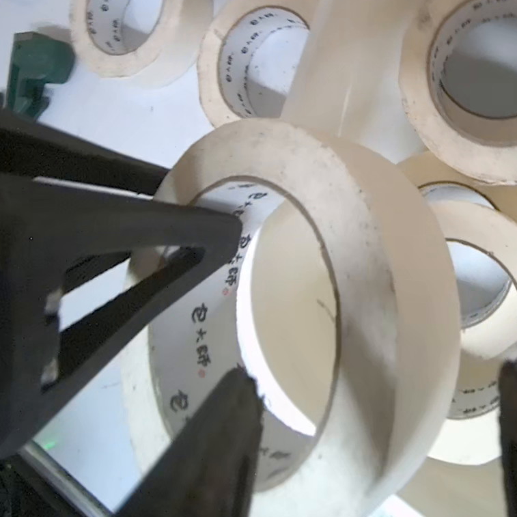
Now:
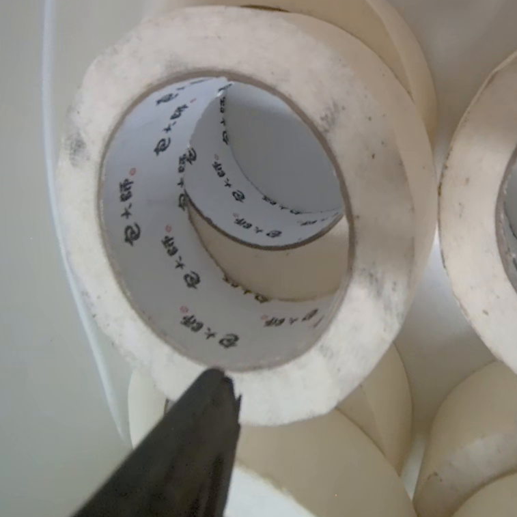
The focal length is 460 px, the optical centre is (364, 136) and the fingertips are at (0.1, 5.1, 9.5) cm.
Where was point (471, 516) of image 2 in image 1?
out of view
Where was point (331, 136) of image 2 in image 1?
out of view
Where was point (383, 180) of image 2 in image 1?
out of view
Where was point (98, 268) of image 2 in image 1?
[418, 85]
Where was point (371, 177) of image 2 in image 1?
out of view
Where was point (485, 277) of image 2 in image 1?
out of view
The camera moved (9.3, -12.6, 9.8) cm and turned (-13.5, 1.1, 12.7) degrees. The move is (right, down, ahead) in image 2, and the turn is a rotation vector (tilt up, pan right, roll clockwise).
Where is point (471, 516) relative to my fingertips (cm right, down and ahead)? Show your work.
In image 1: out of view, so can't triangulate
Depth by eye: about 14.8 cm
Right of the camera: about 3.4 cm
Down from the camera: about 11.5 cm
Offset = (right, down, depth) - fingertips = (3.4, 11.5, 14.8) - (0.1, 5.1, 9.5) = (3.3, 6.4, 5.3) cm
Between the fingers? no
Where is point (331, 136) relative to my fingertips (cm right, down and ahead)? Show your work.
In image 1: out of view, so can't triangulate
Depth by eye: about 11.3 cm
Right of the camera = (x - centre x) * depth / focal length = (331 - 364) * 11.3 / 460 = -0.8 cm
Down from the camera = (y - centre y) * depth / focal length = (136 - 136) * 11.3 / 460 = 0.0 cm
Offset = (right, down, depth) - fingertips = (-0.8, 0.0, 11.3) - (0.1, 5.1, 9.5) = (-0.9, -5.1, 1.8) cm
Between the fingers? no
